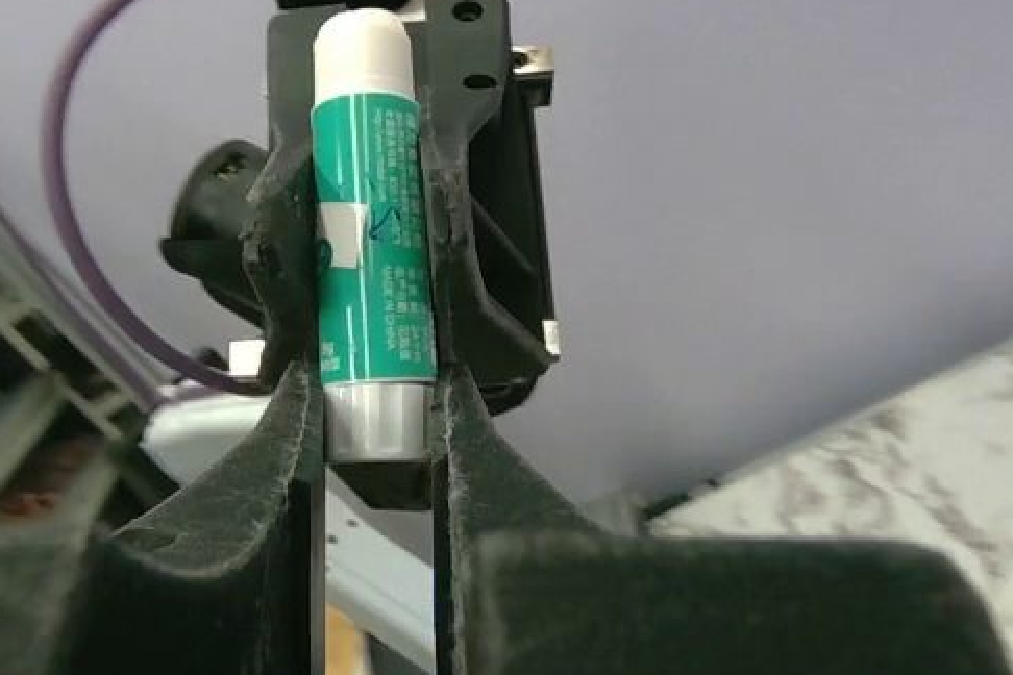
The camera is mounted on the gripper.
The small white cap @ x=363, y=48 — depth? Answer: Around 5.5 in.
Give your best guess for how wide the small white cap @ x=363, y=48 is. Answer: Somewhere near 0.7 in.
